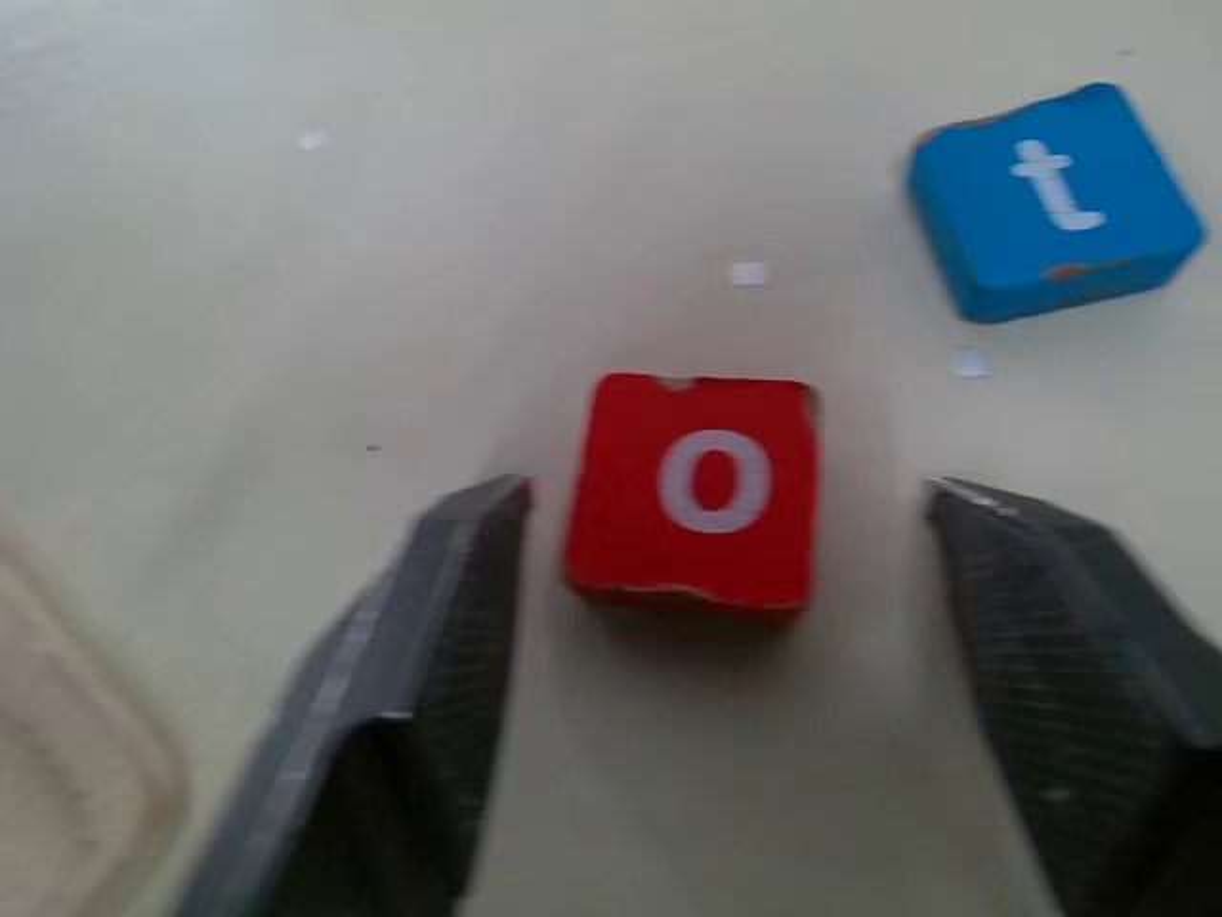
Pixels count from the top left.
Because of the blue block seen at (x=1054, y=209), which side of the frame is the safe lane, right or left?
left

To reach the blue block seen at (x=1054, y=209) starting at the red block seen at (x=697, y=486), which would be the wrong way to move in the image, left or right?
left

